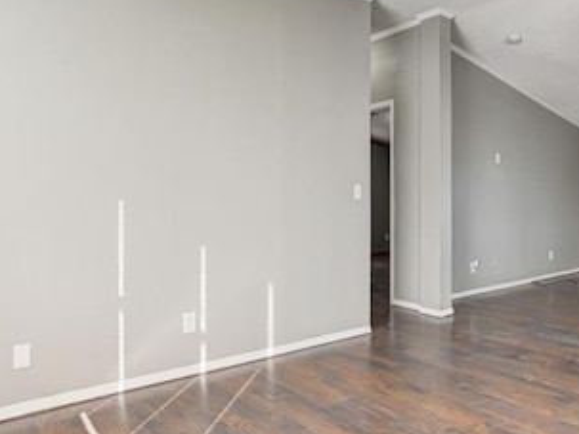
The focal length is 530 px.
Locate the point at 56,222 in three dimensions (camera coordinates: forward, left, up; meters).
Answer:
(2.99, 1.25, -0.03)

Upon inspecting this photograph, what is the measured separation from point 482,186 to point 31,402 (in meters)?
4.91

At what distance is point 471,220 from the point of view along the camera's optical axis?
585 cm

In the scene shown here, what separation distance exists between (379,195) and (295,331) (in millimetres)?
6800

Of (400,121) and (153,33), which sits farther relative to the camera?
(400,121)

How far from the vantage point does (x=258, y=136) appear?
3.64m

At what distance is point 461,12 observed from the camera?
4.58 metres

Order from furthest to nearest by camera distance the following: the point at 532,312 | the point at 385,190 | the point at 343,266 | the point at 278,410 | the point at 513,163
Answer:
1. the point at 385,190
2. the point at 513,163
3. the point at 532,312
4. the point at 343,266
5. the point at 278,410

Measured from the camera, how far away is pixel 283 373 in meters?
3.41

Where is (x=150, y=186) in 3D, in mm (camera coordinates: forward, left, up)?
(3243, 820, 187)

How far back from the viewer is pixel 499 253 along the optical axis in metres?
6.21

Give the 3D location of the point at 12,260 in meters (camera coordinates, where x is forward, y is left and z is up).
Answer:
(2.89, 1.43, -0.22)

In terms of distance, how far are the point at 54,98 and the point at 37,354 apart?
138 cm

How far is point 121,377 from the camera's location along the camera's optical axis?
3.20 meters

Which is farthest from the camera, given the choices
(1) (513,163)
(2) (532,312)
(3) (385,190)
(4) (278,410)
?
(3) (385,190)

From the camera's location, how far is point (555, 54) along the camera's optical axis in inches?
210

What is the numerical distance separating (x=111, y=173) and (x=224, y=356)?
1.38 m

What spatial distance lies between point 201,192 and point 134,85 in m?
0.75

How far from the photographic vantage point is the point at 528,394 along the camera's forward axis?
2944 millimetres

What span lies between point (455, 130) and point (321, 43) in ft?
7.91

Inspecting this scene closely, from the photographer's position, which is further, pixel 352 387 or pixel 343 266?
pixel 343 266

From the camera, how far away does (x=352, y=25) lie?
13.4 feet

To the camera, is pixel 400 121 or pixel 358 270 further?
pixel 400 121
